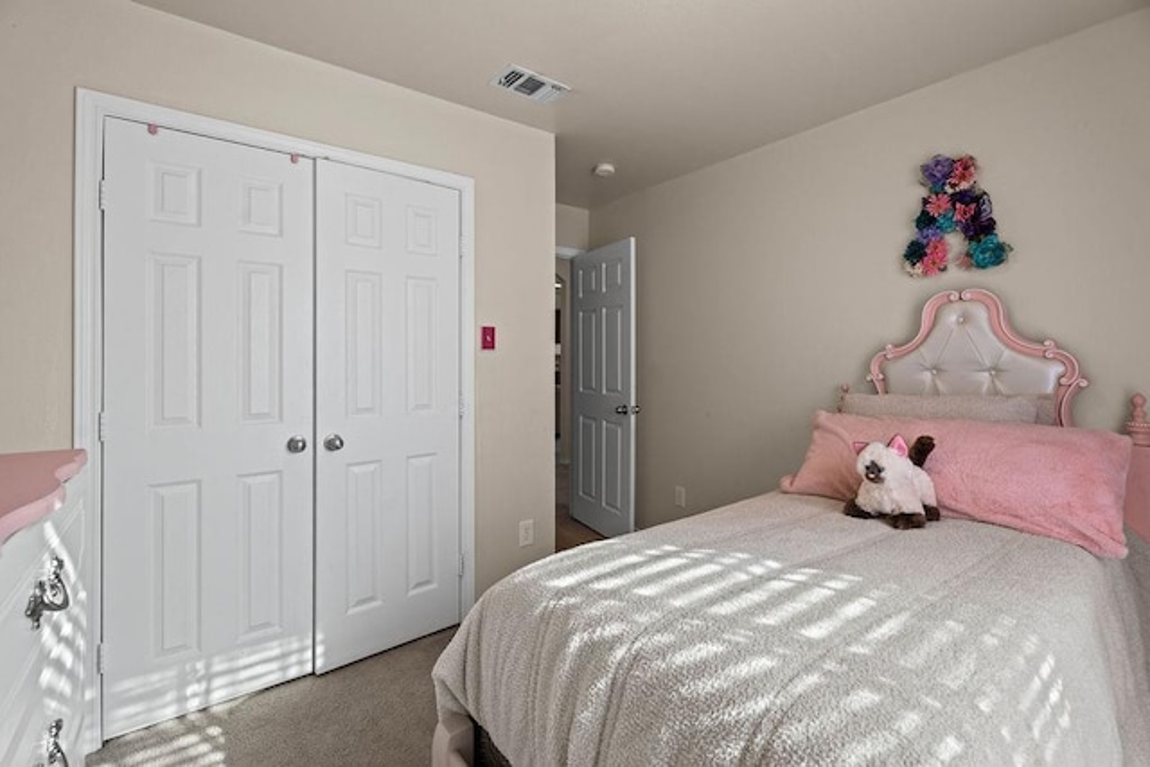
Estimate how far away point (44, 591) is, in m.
0.873
